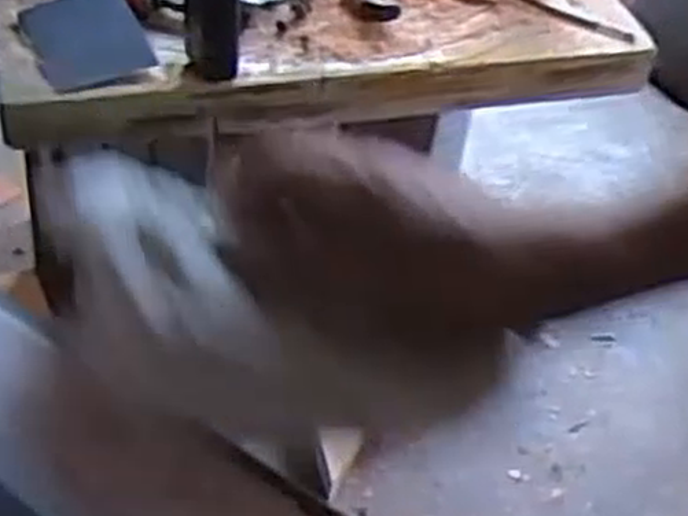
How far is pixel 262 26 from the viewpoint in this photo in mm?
956

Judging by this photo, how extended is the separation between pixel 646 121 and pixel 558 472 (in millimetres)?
676

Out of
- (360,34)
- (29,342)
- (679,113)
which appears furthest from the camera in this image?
(679,113)

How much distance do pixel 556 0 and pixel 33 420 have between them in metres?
0.84

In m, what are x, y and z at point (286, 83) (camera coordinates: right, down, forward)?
(-0.049, -0.150, 0.919)

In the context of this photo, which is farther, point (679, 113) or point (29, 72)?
point (679, 113)

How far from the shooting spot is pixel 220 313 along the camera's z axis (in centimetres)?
33.7

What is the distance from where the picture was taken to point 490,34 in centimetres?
101.2

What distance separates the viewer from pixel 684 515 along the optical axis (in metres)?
1.26

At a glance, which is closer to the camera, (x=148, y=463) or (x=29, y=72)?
(x=148, y=463)

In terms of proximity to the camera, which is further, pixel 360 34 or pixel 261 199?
pixel 360 34

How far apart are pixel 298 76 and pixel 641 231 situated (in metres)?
0.63

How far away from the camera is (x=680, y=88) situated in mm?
1726

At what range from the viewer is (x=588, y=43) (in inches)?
40.51

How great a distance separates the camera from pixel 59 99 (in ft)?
2.81

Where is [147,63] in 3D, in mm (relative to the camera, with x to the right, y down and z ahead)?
(-164, -163, 896)

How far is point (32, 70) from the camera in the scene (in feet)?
2.87

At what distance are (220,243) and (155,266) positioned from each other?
0.02 meters

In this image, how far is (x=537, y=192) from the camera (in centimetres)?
169.6

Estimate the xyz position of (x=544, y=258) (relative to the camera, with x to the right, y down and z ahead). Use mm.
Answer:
(61, 0, 330)

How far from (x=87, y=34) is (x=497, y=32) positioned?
14.94 inches

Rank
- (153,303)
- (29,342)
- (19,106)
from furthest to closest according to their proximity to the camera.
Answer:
(19,106) → (29,342) → (153,303)

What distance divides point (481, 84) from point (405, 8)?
0.10 m
